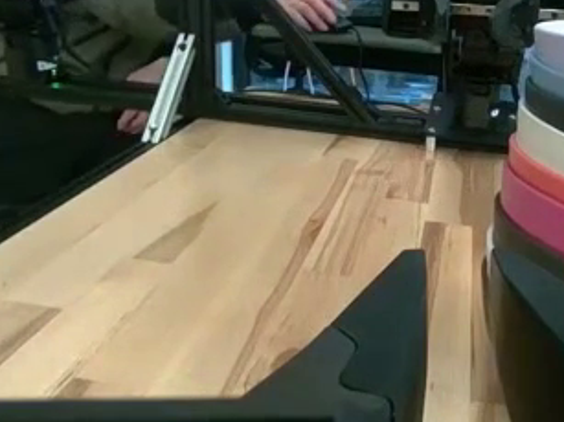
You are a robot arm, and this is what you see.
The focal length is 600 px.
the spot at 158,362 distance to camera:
37.5 cm
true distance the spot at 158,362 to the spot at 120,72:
67.7 cm
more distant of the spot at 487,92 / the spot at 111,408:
The spot at 487,92
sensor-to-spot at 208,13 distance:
76.0 cm
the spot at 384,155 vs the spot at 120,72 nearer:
The spot at 384,155
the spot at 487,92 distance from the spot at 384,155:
15.2 cm
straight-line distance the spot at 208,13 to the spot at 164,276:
41.8 cm
